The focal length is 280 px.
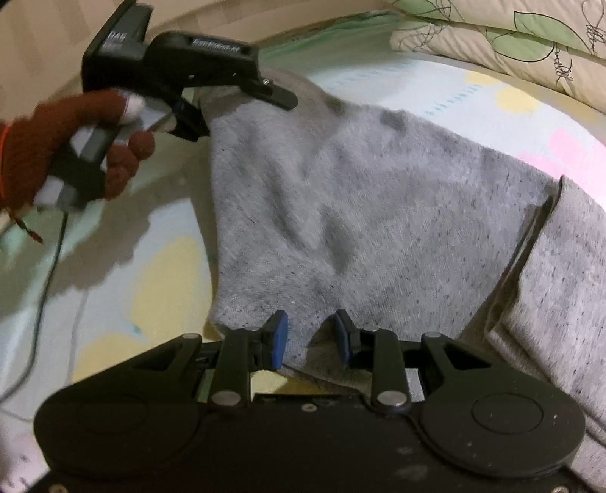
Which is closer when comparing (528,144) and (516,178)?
(516,178)

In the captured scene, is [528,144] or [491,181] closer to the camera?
[491,181]

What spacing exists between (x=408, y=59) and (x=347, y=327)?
53.8cm

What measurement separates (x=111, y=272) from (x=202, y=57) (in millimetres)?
226

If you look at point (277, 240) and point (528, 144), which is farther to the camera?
point (528, 144)

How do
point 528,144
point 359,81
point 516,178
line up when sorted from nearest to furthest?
1. point 516,178
2. point 528,144
3. point 359,81

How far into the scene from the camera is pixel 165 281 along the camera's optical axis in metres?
0.217

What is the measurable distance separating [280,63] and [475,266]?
61.0 cm

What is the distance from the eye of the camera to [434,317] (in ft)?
0.474

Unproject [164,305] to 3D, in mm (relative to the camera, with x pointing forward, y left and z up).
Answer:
(202, 119, -44)

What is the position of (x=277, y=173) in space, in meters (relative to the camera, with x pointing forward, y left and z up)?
(0.199, 0.025, 0.056)

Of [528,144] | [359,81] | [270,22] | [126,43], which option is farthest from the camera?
[270,22]

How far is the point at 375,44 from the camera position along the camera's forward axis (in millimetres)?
524

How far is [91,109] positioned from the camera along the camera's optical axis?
0.127 m

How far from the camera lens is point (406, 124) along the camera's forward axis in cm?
22.8

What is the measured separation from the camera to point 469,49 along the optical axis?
1.190 ft

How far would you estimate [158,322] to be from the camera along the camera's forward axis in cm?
19.4

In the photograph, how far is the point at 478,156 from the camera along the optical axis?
205 millimetres

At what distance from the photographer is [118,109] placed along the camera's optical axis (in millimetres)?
138

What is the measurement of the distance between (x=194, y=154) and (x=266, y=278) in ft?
0.847

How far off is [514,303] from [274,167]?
187mm

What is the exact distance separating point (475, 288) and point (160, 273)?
0.801 feet

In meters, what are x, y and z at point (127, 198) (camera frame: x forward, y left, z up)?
(0.317, 0.248, 0.070)
